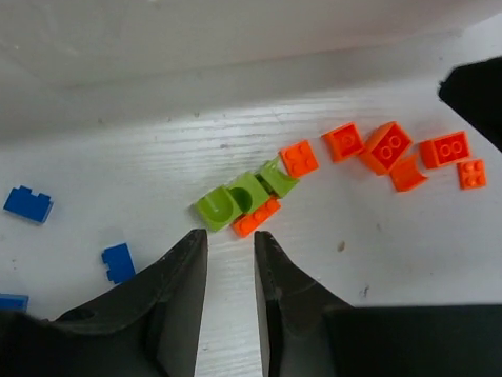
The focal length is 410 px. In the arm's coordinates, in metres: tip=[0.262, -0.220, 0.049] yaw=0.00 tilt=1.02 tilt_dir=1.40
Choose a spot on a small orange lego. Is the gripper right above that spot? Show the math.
Small orange lego: at (299, 159)
Spot straight below the gripper: (212, 239)
Error right in the picture ≈ 0.043 m
Error up in the picture ≈ 0.039 m
Picture right, in the arm's axes = (cos(yaw), sin(yaw)) = (cos(0.00), sin(0.00)) = (1.000, 0.000)
Picture up, in the arm's axes = (-sin(yaw), cos(yaw)) = (0.000, 1.000)
Move = error right · picture right + error up · picture up = 0.043 · (1.000, 0.000) + 0.039 · (0.000, 1.000) = (0.043, 0.039) m
New position = tip + move = (0.262, -0.220) + (0.043, 0.039) = (0.305, -0.181) m
Distance to move = √(0.043² + 0.039²) = 0.058 m
Lined up (within 0.02 m)? 0.058 ≥ 0.02, so no
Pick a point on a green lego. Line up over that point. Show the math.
Green lego: at (218, 209)
Spot straight below the gripper: (212, 239)
Error right in the picture ≈ 0.001 m
Error up in the picture ≈ 0.013 m
Picture right, in the arm's axes = (cos(yaw), sin(yaw)) = (cos(0.00), sin(0.00)) = (1.000, 0.000)
Picture up, in the arm's axes = (-sin(yaw), cos(yaw)) = (0.000, 1.000)
Move = error right · picture right + error up · picture up = 0.001 · (1.000, 0.000) + 0.013 · (0.000, 1.000) = (0.001, 0.013) m
New position = tip + move = (0.262, -0.220) + (0.001, 0.013) = (0.263, -0.207) m
Distance to move = √(0.001² + 0.013²) = 0.013 m
Already lined up (within 0.02 m)? 0.013 < 0.02, so yes
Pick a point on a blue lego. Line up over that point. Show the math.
Blue lego: at (31, 206)
Spot straight below the gripper: (212, 239)
Error right in the picture ≈ -0.077 m
Error up in the picture ≈ 0.014 m
Picture right, in the arm's axes = (cos(yaw), sin(yaw)) = (cos(0.00), sin(0.00)) = (1.000, 0.000)
Picture up, in the arm's axes = (-sin(yaw), cos(yaw)) = (0.000, 1.000)
Move = error right · picture right + error up · picture up = -0.077 · (1.000, 0.000) + 0.014 · (0.000, 1.000) = (-0.077, 0.014) m
New position = tip + move = (0.262, -0.220) + (-0.077, 0.014) = (0.185, -0.206) m
Distance to move = √((-0.077)² + 0.014²) = 0.078 m
Already lined up (within 0.02 m)? 0.078 ≥ 0.02, so no
